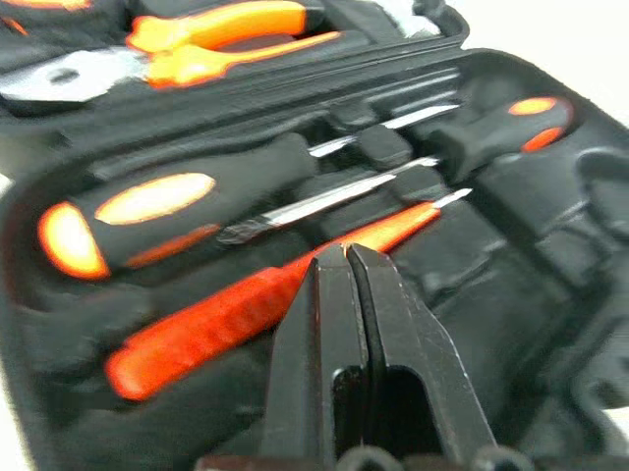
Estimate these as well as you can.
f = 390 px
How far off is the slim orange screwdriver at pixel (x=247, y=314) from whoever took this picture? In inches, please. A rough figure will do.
4

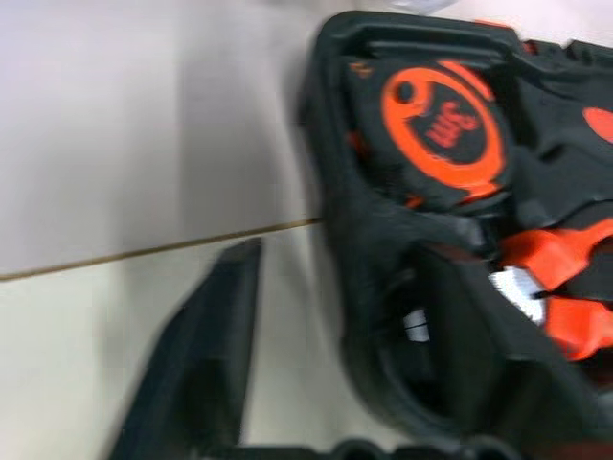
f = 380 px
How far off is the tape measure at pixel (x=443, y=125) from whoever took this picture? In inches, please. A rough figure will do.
5

